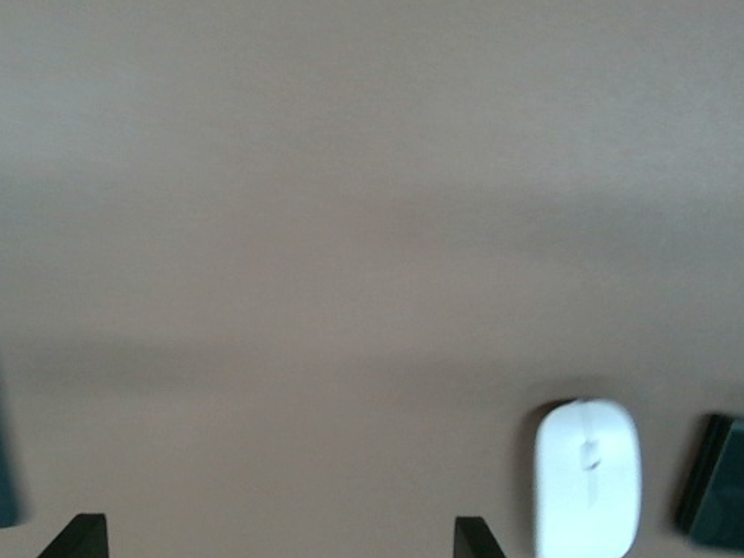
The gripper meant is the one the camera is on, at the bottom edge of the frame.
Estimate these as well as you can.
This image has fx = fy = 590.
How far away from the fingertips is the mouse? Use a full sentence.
The gap between the jaw tips and the mouse is about 23.4 centimeters.
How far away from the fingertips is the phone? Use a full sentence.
The gap between the jaw tips and the phone is about 32.1 centimeters.
